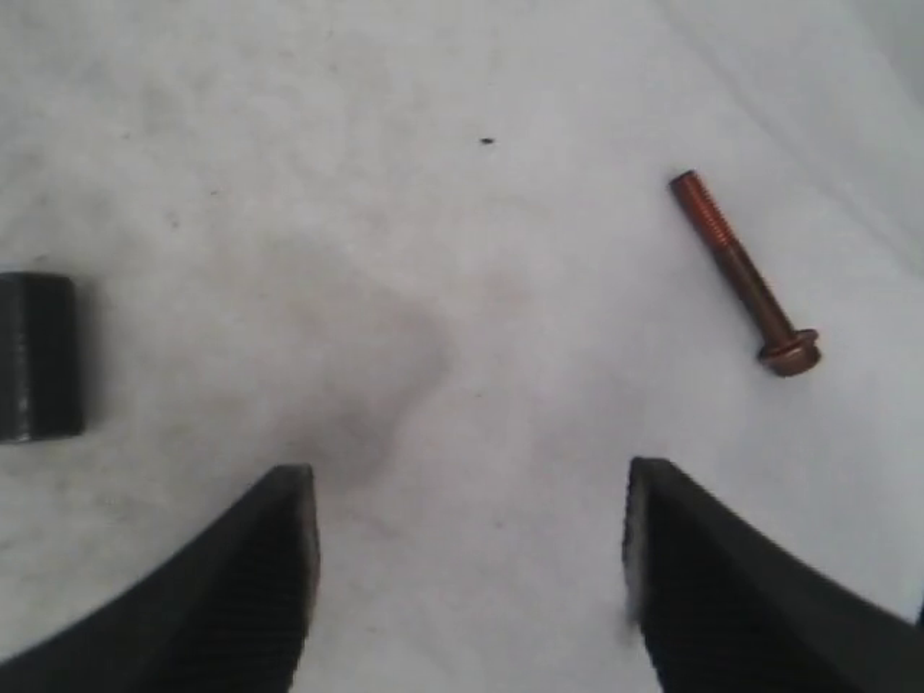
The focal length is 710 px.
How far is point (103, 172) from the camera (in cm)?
16.2
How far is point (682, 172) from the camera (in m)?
0.236
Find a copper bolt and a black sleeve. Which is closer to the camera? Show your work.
Copper bolt: at (744, 275), depth ≈ 23.3 cm
Black sleeve: at (36, 354), depth ≈ 14.0 cm
Depths: 14.0 < 23.3
Closer: black sleeve
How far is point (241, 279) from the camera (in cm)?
17.1
